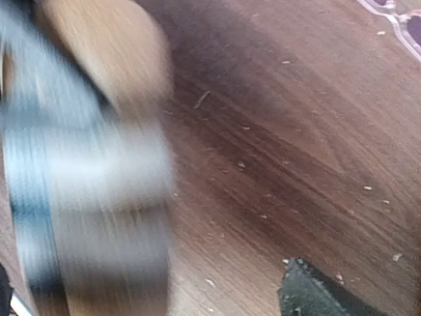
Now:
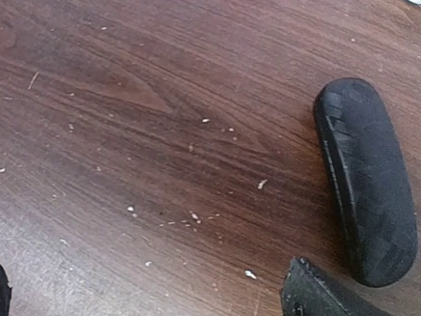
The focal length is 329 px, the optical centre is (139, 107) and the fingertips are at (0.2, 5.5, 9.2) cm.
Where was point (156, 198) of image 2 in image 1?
[312, 255]
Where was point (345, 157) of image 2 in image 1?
out of view
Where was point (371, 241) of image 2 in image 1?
out of view
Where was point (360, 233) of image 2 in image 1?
out of view
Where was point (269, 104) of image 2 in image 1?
[419, 184]
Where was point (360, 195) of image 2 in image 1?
out of view
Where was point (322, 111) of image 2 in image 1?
out of view
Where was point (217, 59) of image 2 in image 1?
[387, 128]
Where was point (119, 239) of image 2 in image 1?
[268, 288]
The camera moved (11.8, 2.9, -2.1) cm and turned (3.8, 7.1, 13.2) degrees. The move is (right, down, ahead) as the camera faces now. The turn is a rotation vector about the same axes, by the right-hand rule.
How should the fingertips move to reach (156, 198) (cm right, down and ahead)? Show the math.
Same point in image 1: (312, 255)
Lens distortion: too large to triangulate
Depth by eye ≈ 24.2 cm
Right of the camera ≈ 1.3 cm
Down from the camera ≈ 6.9 cm
From the fingertips = (right, down, depth) - fingertips = (1.3, 6.9, 24.2) - (0.2, 5.5, 9.2) = (1.1, 1.4, 15.0) cm
Between the fingers? no
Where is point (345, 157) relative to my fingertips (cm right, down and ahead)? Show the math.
Same point in image 1: out of view, so can't triangulate
Depth by eye ≈ 19.2 cm
Right of the camera ≈ 14.0 cm
Down from the camera ≈ 3.4 cm
From the fingertips = (right, down, depth) - fingertips = (14.0, 3.4, 19.2) - (0.2, 5.5, 9.2) = (13.8, -2.1, 10.0) cm
Between the fingers? no
